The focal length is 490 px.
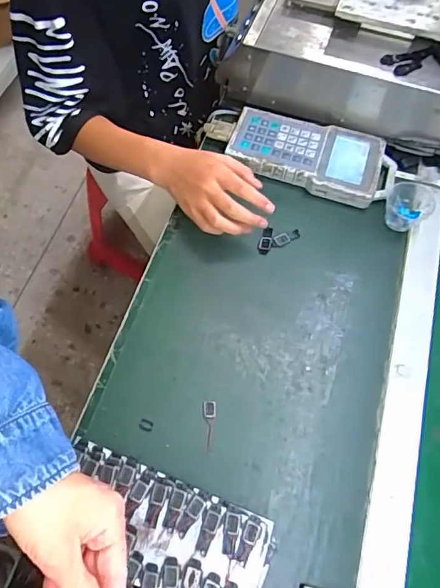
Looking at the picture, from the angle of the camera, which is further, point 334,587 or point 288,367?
point 288,367

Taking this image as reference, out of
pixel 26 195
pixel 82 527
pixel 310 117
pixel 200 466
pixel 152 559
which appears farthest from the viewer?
pixel 26 195

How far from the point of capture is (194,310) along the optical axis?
58.7cm

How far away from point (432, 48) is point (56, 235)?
1.10 meters

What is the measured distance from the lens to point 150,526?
0.46m

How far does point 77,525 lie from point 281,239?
0.41 m

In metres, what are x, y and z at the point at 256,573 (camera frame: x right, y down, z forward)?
(0.029, 0.236, 0.451)

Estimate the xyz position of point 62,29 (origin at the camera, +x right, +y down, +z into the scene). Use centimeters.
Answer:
(-20.3, -34.1, 58.2)

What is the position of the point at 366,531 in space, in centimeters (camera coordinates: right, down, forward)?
(13.7, 22.3, 50.9)

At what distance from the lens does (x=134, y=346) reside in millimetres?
562

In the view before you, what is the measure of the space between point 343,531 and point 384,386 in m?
0.15

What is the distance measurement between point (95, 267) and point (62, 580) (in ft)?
3.60

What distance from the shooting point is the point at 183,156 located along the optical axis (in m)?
0.59

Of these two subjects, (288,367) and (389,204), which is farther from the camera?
(389,204)

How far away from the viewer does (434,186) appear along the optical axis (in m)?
0.67

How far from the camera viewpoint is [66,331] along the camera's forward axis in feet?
4.27

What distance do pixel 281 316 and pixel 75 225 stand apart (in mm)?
1001

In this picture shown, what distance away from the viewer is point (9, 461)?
0.33 meters

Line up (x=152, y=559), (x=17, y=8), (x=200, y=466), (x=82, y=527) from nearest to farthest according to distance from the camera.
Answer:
(x=82, y=527) → (x=152, y=559) → (x=200, y=466) → (x=17, y=8)

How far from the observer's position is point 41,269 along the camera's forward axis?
135.4 cm

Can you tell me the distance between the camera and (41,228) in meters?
1.40

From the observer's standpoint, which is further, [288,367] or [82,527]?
[288,367]

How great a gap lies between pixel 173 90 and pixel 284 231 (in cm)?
34.4
